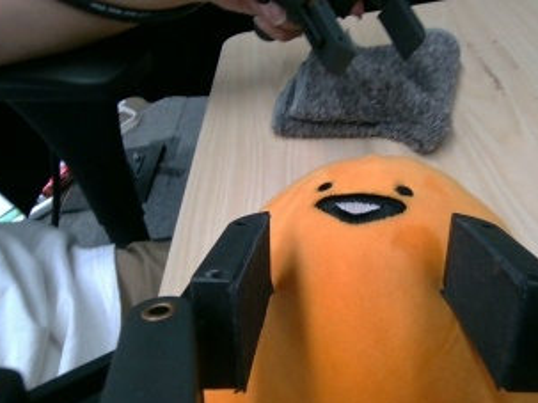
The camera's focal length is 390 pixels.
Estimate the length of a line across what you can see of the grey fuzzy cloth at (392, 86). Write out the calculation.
Actual size: about 13.1 cm
Edges: (294, 74), (453, 94)
Apparent size = sqrt((453 - 294)^2 + (94 - 74)^2) = 160 px
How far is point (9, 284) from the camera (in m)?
0.272
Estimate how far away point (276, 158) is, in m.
0.305
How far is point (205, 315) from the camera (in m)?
0.071
